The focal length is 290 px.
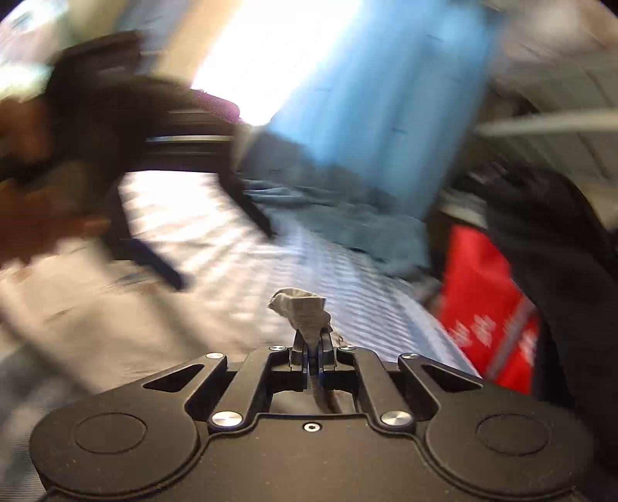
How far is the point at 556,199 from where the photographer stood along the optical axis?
0.311m

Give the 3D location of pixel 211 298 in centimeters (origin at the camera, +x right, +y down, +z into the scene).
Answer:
(-10.6, 3.3, 29.1)

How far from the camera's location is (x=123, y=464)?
0.118 ft

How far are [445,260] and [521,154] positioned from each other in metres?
0.754

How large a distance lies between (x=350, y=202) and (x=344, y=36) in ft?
3.075

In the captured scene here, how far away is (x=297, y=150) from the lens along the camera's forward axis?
137.1 centimetres

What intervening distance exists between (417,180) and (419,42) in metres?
0.819

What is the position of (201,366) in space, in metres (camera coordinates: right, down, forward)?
(-0.034, 0.030, 0.079)

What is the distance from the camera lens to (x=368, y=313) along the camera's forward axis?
0.500 metres

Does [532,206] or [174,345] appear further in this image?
[532,206]

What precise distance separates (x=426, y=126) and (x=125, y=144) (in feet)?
4.833

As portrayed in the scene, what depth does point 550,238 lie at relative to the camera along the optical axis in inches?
10.21

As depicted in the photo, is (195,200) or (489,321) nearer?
(489,321)

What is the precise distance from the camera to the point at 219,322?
0.260 meters

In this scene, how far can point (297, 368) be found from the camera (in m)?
0.092

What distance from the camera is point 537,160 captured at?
40.48 inches

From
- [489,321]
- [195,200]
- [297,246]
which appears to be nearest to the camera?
[489,321]

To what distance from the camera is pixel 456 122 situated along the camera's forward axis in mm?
1191

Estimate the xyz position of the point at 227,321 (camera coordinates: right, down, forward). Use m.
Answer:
(-0.083, 0.054, 0.269)

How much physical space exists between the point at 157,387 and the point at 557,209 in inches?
19.00

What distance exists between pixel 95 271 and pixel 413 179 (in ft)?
4.572

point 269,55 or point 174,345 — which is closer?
point 174,345

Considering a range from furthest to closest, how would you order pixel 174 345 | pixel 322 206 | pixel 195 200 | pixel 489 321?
pixel 322 206
pixel 195 200
pixel 489 321
pixel 174 345
